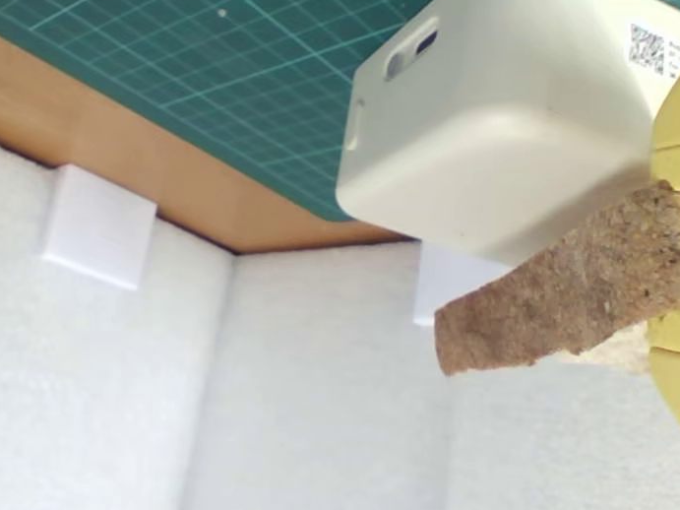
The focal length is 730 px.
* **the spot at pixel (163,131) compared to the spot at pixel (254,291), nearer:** The spot at pixel (163,131).
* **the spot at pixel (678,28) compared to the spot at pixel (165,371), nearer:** The spot at pixel (678,28).
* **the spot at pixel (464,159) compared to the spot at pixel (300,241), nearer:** The spot at pixel (464,159).
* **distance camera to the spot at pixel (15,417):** 43.3 centimetres.
